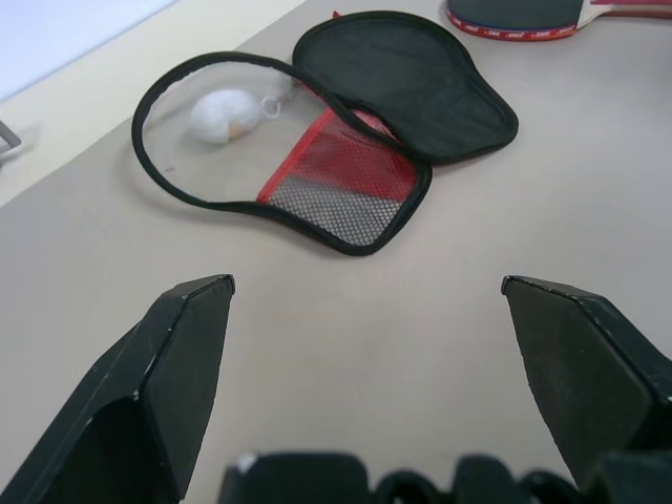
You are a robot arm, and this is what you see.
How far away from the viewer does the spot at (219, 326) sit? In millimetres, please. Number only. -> 92
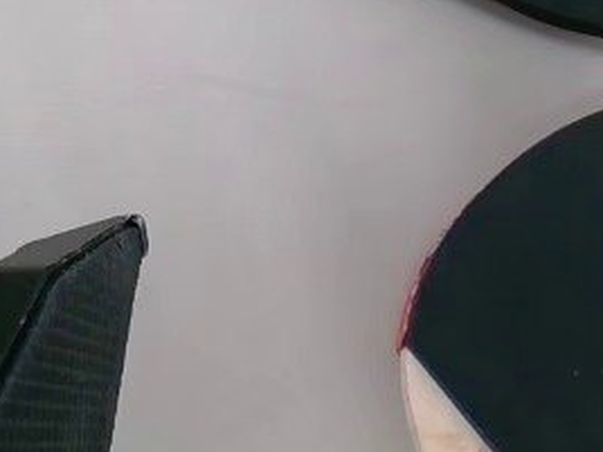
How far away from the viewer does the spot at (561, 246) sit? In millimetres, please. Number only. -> 254
